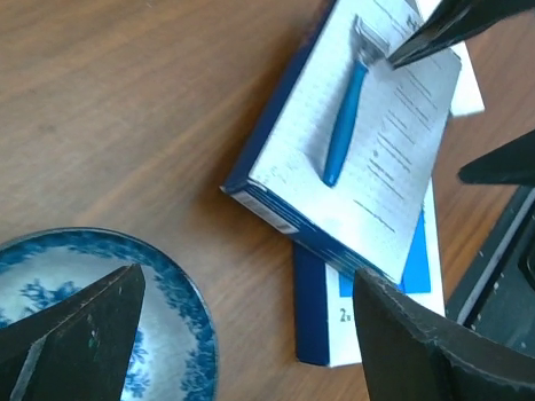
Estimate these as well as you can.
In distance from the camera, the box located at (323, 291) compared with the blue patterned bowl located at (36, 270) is farther.
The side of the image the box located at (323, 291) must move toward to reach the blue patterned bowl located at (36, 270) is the left.
